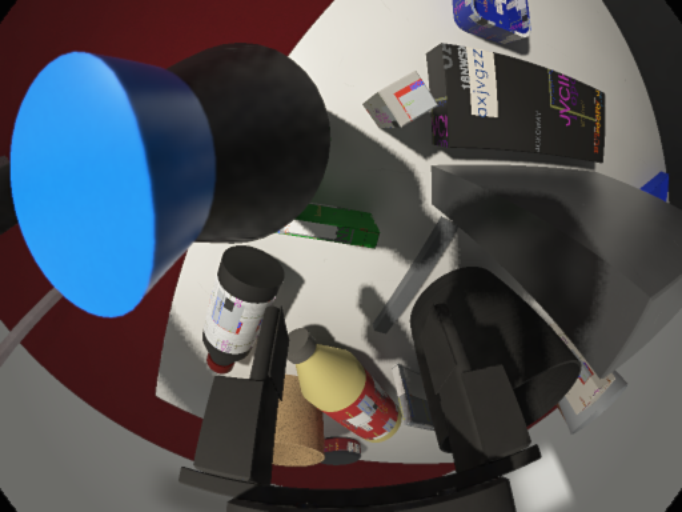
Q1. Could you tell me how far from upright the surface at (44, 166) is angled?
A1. roughly 90 degrees

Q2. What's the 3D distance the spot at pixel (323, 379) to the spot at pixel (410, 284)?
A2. roughly 11cm

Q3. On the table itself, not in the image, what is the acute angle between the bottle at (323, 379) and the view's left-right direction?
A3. roughly 61 degrees

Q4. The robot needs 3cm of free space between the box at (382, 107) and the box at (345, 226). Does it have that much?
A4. yes

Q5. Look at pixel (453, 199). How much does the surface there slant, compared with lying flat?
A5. roughly 90 degrees

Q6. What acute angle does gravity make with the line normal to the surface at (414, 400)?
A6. roughly 90 degrees

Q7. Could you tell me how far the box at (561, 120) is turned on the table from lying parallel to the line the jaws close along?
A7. roughly 6 degrees

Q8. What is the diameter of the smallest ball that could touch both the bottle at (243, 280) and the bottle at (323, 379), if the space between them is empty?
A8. roughly 2cm

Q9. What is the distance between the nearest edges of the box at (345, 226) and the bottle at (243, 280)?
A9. roughly 4cm

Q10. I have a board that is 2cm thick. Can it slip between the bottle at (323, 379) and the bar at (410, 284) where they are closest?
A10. yes

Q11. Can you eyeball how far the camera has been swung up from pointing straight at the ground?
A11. roughly 28 degrees

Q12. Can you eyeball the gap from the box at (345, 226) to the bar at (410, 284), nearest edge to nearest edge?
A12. roughly 5cm

